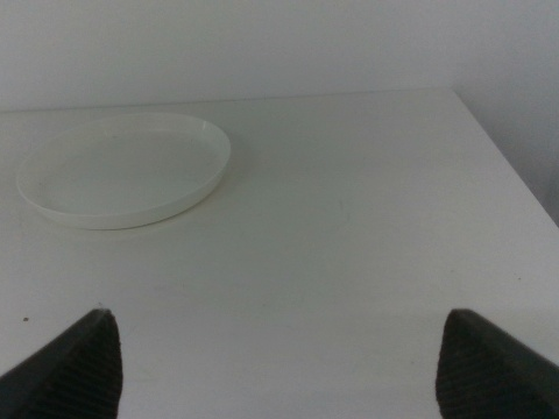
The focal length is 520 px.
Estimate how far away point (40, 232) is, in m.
0.42
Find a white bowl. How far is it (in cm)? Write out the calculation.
Pixel: (127, 171)
Edges: (20, 195), (231, 148)
Size in the image = √((231 - 20)² + (195 - 148)²) = 216 px
Actual size ≈ 18.4 cm
Distance from the camera = focal length × actual size / size in the image = 520 × 18.4 / 216 = 44.3 cm
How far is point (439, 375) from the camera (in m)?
0.12
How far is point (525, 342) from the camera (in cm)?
30.0
